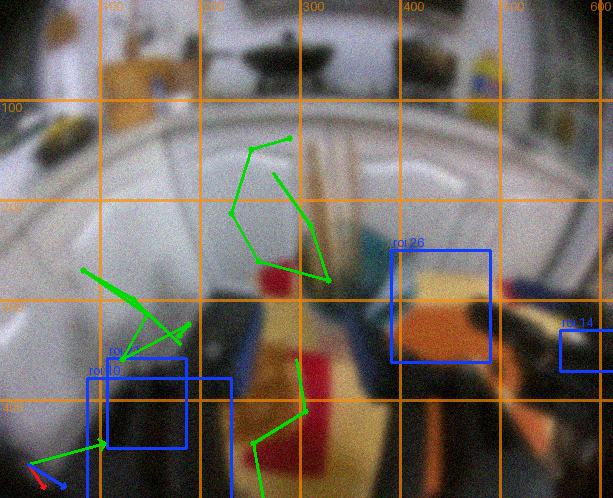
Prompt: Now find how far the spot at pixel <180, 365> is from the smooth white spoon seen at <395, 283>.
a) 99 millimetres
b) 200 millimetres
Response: b)

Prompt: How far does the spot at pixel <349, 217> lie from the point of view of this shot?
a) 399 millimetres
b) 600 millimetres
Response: b)

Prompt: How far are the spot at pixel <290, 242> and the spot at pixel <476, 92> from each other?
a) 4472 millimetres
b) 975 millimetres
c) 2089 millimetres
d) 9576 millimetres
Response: b)

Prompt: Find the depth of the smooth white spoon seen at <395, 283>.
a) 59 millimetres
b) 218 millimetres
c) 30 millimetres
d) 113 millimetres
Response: b)

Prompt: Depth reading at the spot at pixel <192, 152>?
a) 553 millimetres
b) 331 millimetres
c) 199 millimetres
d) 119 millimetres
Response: a)

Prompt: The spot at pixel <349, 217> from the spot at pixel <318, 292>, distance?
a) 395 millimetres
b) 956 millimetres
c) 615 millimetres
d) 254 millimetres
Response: a)

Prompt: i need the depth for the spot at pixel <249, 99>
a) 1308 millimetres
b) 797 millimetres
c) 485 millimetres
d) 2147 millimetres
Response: c)

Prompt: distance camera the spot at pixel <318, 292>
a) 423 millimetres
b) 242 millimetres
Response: b)

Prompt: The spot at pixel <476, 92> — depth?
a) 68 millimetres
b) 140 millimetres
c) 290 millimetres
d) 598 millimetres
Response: d)

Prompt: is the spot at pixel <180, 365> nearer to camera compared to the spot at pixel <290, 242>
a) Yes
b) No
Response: a)

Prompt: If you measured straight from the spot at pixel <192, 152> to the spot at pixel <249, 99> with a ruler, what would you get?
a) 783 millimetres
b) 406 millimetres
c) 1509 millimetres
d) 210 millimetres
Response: d)

